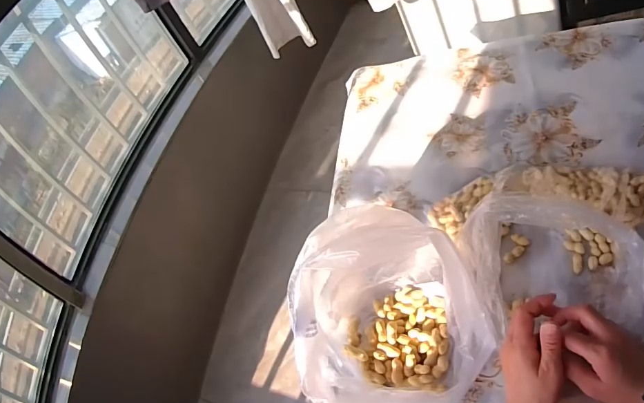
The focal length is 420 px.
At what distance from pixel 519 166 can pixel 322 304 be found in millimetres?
320

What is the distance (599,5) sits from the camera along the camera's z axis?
3.406ft

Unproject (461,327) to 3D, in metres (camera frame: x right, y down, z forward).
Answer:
(0.141, 0.141, 0.428)

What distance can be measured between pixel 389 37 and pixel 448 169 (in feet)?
4.461

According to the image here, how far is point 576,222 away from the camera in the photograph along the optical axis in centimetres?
37.2

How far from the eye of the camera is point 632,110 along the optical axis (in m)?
0.485

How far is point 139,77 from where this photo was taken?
183.6cm

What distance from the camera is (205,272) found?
1.333 meters

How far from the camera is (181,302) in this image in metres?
1.247

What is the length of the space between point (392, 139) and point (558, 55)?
322 mm

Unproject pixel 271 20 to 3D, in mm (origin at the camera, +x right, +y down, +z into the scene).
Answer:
(-156, -470, 1070)

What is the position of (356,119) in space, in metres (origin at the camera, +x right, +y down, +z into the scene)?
(0.061, -0.147, 0.751)

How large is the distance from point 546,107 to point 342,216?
1.191ft

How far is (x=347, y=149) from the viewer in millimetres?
720

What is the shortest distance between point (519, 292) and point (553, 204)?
0.406 feet

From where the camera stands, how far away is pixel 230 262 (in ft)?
4.682

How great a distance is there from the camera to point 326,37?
189.7cm
